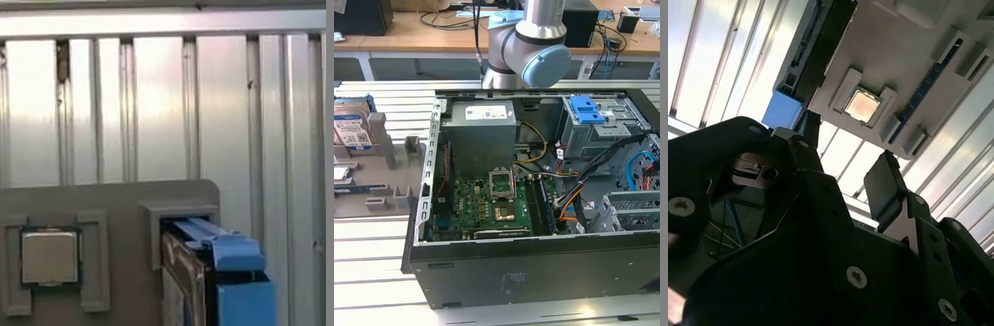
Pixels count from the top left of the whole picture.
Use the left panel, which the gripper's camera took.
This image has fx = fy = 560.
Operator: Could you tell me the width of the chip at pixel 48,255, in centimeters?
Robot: Maybe 3.3 centimeters.
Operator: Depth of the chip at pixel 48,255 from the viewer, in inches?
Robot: It's 13.0 inches away.
